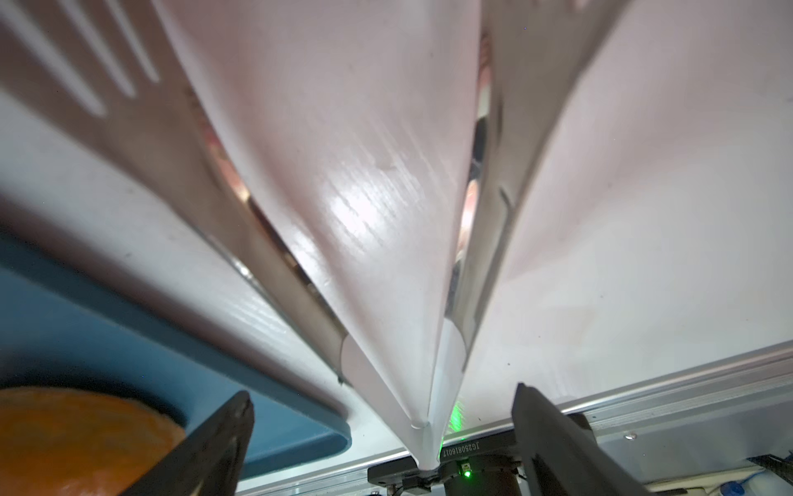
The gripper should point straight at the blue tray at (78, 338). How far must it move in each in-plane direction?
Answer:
0.130 m to the left and 0.004 m up
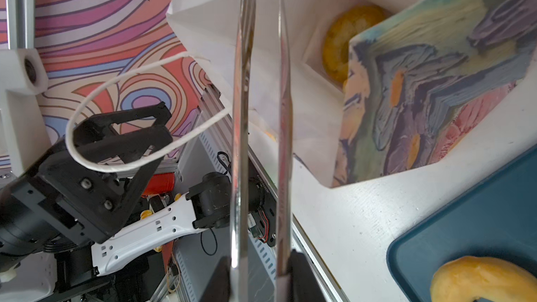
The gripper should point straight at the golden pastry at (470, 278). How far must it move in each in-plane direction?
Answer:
0.214 m to the right and 0.142 m down
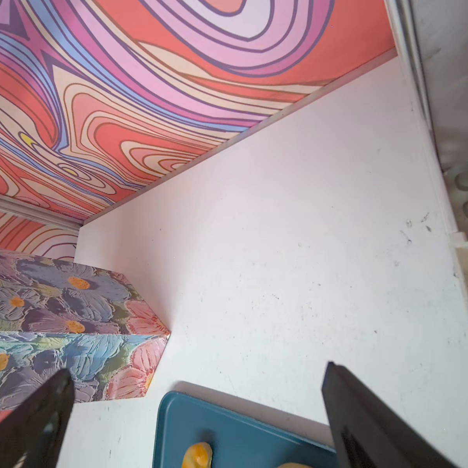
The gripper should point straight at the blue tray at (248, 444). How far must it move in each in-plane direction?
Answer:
0.054 m to the right and 0.235 m down
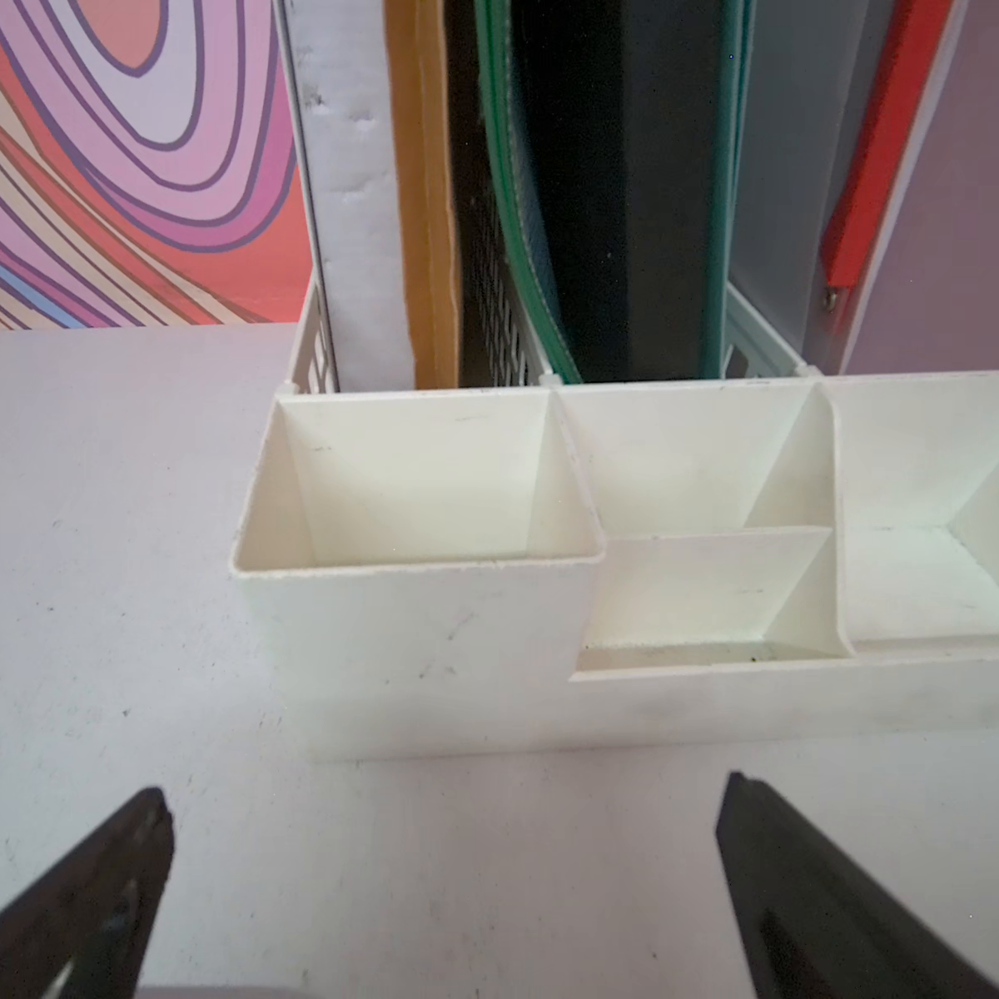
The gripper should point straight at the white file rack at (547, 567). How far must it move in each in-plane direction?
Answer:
0.022 m to the right and 0.016 m up
